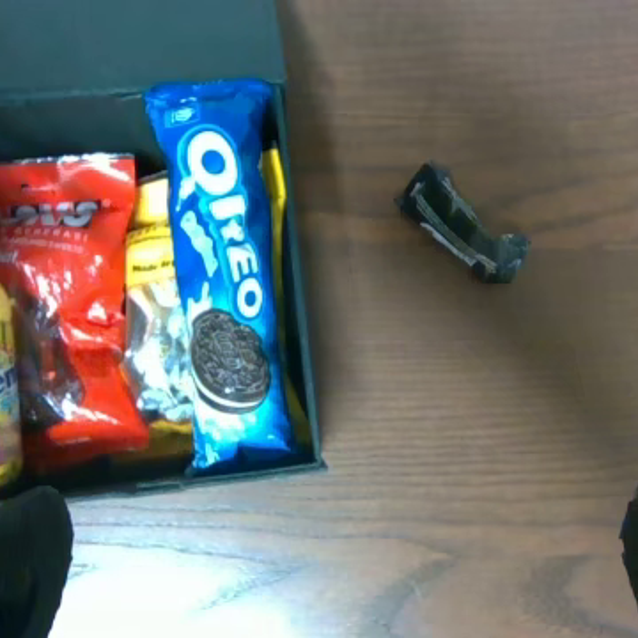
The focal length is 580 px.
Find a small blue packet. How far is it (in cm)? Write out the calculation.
Pixel: (208, 116)
Edge pixels: (207, 83), (230, 464)
Apparent size = √((230 − 207)² + (464 − 83)²) = 382 px
Real size ≈ 17.0 cm
Distance from the camera = focal length × real size / apparent size = 580 × 17.0 / 382 = 25.8 cm
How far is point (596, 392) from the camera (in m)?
0.342
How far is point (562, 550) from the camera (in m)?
0.323
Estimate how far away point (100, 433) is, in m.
0.275
